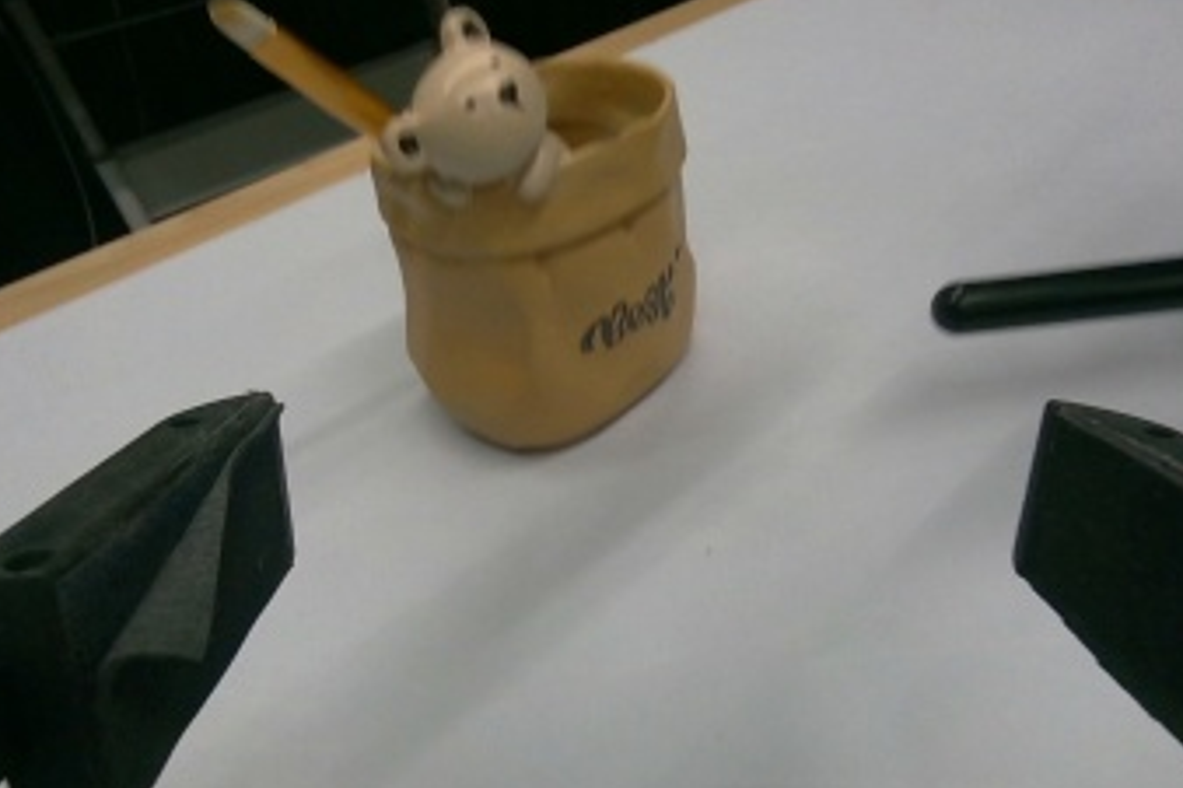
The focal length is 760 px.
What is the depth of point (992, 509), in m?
0.173
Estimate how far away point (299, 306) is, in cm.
28.7
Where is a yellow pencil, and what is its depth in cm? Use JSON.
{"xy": [302, 64], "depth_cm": 13.4}
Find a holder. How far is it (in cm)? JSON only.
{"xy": [551, 292], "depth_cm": 17.7}
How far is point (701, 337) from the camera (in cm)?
23.6
